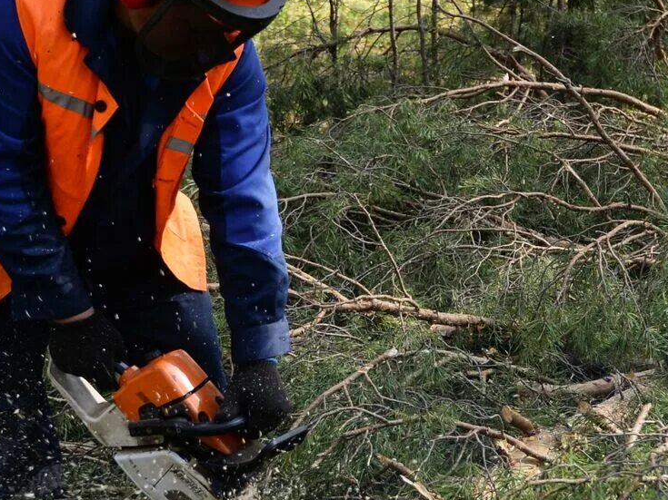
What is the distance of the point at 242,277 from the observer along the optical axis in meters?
2.65

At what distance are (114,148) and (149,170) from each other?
0.35ft

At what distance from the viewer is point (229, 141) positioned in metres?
2.67

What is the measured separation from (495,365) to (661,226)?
0.88 m

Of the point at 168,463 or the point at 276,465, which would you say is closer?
the point at 168,463

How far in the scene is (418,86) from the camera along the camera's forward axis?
497 centimetres

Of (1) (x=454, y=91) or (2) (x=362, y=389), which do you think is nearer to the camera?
(2) (x=362, y=389)

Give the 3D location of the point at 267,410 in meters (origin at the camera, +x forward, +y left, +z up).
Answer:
(2.44, 0.14, -0.35)

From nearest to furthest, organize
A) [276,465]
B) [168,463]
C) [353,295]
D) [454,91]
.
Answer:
[168,463] → [276,465] → [353,295] → [454,91]

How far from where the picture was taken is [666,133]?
447cm

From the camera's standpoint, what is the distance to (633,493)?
2037 mm

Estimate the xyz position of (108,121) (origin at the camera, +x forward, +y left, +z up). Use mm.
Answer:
(2477, 485, 282)

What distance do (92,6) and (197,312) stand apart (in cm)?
87

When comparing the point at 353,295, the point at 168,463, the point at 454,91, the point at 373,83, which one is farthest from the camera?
the point at 373,83

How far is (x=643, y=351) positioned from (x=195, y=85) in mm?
1479

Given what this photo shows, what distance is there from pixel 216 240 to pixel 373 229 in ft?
4.23

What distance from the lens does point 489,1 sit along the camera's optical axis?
5262 millimetres

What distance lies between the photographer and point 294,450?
9.06 feet

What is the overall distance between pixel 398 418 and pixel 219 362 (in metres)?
0.54

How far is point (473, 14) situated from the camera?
5426mm

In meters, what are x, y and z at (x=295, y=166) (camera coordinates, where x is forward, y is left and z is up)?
(4.18, 0.14, 0.31)

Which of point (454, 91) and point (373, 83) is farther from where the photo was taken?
point (373, 83)

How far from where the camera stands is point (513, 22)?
5465mm
